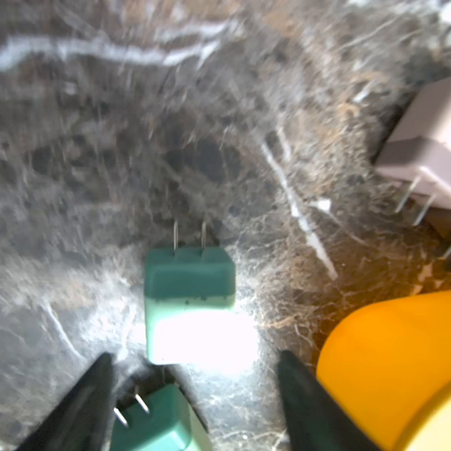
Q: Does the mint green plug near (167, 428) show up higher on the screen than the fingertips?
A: no
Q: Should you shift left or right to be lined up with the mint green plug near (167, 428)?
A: left
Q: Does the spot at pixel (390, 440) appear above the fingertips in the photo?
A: no
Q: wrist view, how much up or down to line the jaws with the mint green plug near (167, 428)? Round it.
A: down by 5 centimeters
